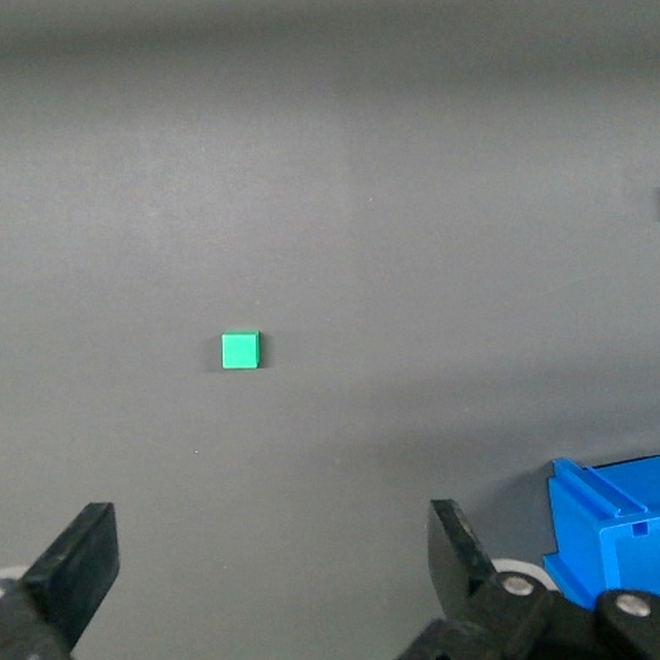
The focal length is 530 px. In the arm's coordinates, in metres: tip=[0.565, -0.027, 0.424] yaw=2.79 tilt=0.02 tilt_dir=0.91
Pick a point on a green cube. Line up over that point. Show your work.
Green cube: pixel (241, 351)
Going straight down, the gripper lands at: (301, 351)
Offset right in the picture ≈ -0.063 m
Offset up in the picture ≈ 0.004 m
Picture right, in the arm's axes = (cos(yaw), sin(yaw)) = (cos(2.79), sin(2.79)) = (-0.939, 0.344)
Picture up, in the arm's axes = (-sin(yaw), cos(yaw)) = (-0.344, -0.939)
Move = offset right * picture right + offset up * picture up = -0.063 * (-0.939, 0.344) + 0.004 * (-0.344, -0.939) = (0.058, -0.025) m
Target = tip + move = (0.565, -0.027) + (0.058, -0.025) = (0.623, -0.052) m
Length of the move = sqrt(0.058^2 + (-0.025)^2) = 0.063 m
Lined up already (within 0.02 m)? 0.063 >= 0.02, so no
